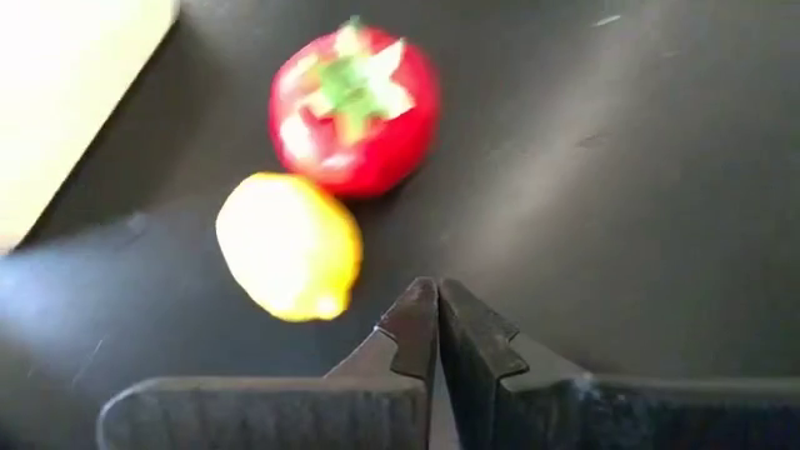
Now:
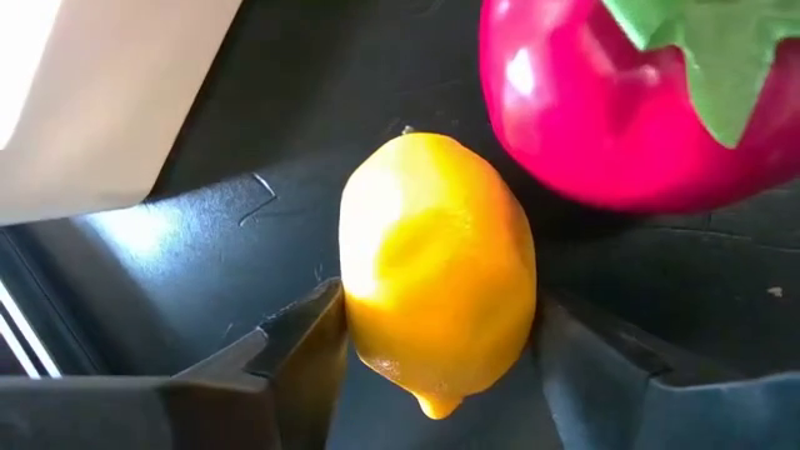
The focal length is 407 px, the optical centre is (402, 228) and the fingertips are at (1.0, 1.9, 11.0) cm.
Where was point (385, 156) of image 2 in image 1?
[249, 186]
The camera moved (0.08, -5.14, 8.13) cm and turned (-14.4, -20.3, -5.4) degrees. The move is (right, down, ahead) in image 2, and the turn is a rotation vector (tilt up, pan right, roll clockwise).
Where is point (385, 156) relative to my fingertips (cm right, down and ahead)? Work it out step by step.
In image 1: (249, 186)
Lens distortion: small
With the camera's turn undone = (249, 186) rotated by (14.4, 20.3, 5.4) degrees = (405, 75)
Parallax in y = 75 − 156 = -81 px
Pixels from centre = 75 − 228 = -153 px
Depth = (focal length × move down − pixels from centre × move ahead) ÷ parallax = (407 × (-5.14) − (-153) × 8.13) ÷ (-81) = (-2091.98 − (-1243.89)) ÷ (-81) = -848.09 ÷ (-81) = 10.5 cm
Right of the camera = (x − centre x) × depth ÷ focal length = (385 − 402) × 10.5 ÷ 407 = -0.4 cm
Down from the camera = (y − centre y) × depth ÷ focal length = (156 − 228) × 10.5 ÷ 407 = -1.9 cm
From the fingertips = (right, down, depth) − fingertips = (-0.4, -1.9, 10.5) − (1.0, 1.9, 11.0) = (-1.4, -3.8, -0.5) cm
If I closed now, would that point be between the fingertips? no
